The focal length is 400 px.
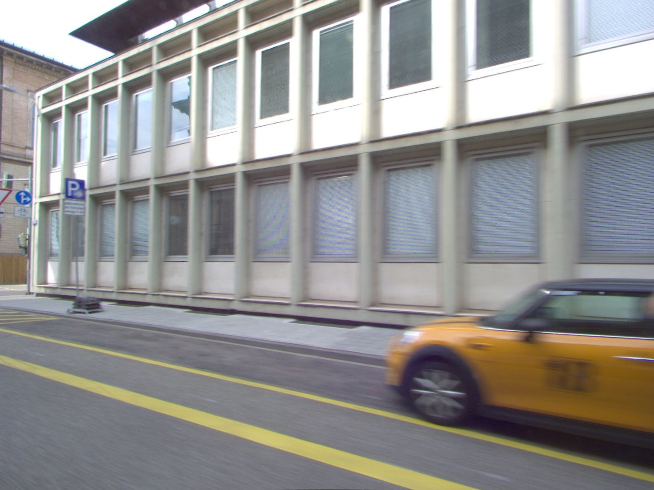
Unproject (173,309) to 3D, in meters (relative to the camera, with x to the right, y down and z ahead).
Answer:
(-4.69, 1.90, 12.22)

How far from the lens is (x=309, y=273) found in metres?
10.4

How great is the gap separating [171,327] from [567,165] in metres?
8.81

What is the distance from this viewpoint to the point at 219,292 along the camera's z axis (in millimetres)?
11975

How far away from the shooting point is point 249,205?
11.5 meters

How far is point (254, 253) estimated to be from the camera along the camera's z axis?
37.1ft

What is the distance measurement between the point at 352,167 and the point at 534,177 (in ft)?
13.1

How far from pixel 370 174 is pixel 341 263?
86.5 inches

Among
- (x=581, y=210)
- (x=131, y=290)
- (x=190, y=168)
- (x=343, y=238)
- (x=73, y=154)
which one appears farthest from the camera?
(x=73, y=154)

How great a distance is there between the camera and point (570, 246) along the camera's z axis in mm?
7420

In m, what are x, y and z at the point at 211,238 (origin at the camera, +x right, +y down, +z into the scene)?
(-3.59, -0.19, 12.47)

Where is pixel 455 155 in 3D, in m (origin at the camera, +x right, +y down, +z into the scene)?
(2.64, -1.76, 8.30)

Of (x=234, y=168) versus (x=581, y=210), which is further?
(x=234, y=168)

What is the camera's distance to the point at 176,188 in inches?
521

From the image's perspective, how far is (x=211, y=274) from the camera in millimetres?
12194

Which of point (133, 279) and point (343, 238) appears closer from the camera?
point (343, 238)

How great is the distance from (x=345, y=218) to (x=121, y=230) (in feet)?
29.5

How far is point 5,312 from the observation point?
11958mm

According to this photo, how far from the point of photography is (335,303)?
9.81 metres

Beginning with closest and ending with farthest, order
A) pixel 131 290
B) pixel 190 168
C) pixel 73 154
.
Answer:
pixel 190 168
pixel 131 290
pixel 73 154

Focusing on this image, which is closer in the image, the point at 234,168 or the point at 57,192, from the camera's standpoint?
the point at 234,168

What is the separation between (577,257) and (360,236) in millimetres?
4350

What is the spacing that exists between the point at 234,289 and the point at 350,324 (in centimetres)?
395
